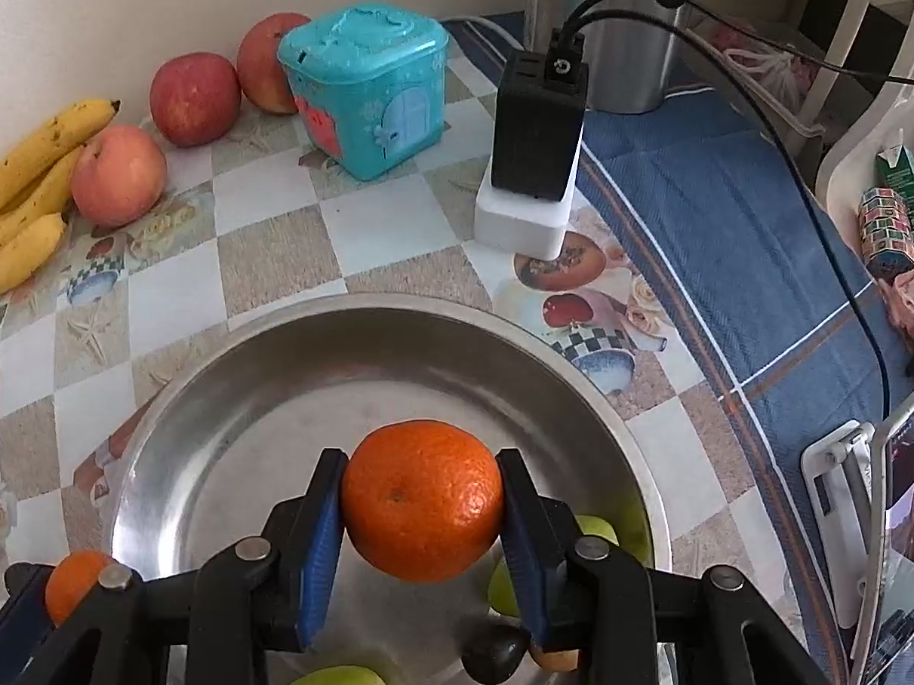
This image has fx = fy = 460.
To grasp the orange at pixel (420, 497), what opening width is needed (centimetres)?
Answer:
3.7 cm
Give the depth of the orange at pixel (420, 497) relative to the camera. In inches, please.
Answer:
3.7 in
